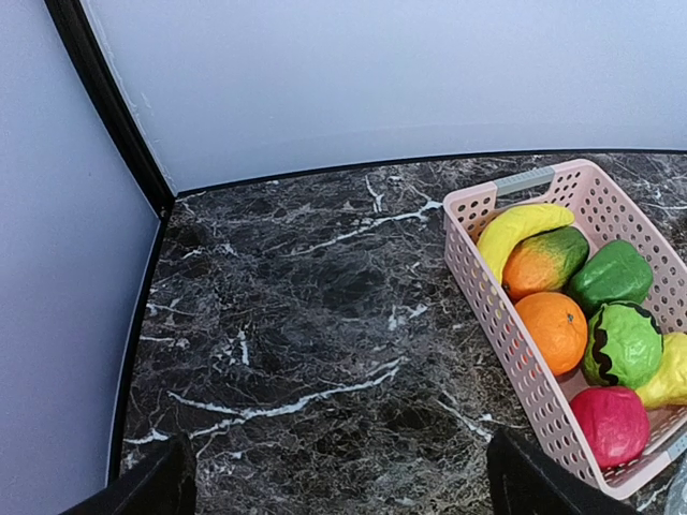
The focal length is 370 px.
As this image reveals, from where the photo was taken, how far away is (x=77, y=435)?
0.28m

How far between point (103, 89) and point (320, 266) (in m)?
0.36

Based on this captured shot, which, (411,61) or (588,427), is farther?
(411,61)

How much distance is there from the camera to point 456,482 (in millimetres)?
251

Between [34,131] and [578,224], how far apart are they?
0.63m

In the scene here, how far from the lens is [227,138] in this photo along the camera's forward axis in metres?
0.48

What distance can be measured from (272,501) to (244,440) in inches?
2.41

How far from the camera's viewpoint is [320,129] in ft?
1.57

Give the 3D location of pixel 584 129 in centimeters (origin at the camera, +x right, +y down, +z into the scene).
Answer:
(40.4, -20.9, 47.4)

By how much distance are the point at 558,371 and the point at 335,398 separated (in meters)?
0.20

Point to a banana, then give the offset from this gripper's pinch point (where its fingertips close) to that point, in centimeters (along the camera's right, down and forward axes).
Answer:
(514, 231), offset (16.5, -8.0, 22.1)

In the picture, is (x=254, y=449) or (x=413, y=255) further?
(x=413, y=255)

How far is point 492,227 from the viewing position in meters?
0.32

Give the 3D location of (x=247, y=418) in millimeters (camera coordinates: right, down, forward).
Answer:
(-79, 145, 306)

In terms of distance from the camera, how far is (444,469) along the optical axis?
10.20 inches

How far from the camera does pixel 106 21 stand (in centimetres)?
32.4

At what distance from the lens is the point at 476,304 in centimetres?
32.5

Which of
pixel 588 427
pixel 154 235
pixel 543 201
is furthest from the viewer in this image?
pixel 154 235
